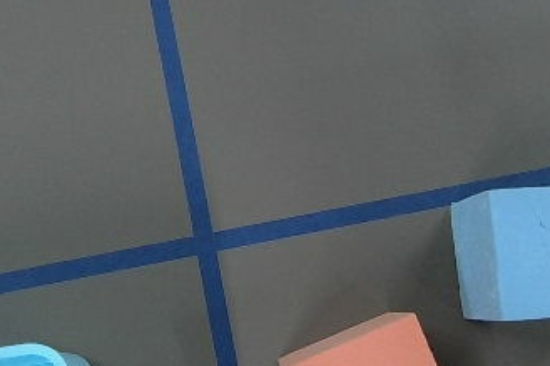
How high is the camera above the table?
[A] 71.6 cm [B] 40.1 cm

[B] 40.1 cm

